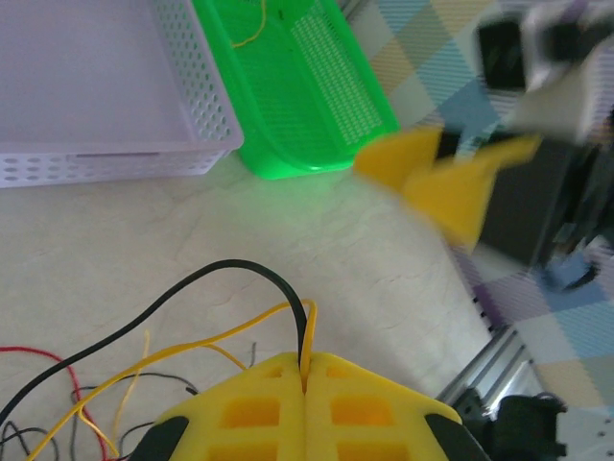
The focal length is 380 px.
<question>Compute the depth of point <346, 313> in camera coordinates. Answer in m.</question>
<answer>0.496</answer>
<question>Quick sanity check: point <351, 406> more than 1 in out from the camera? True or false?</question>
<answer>True</answer>
